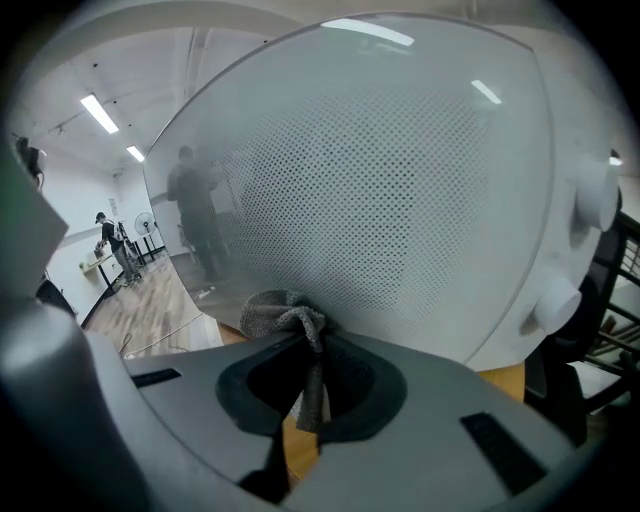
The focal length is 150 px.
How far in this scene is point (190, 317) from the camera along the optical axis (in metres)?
1.184

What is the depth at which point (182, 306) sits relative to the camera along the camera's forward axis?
4.350 ft
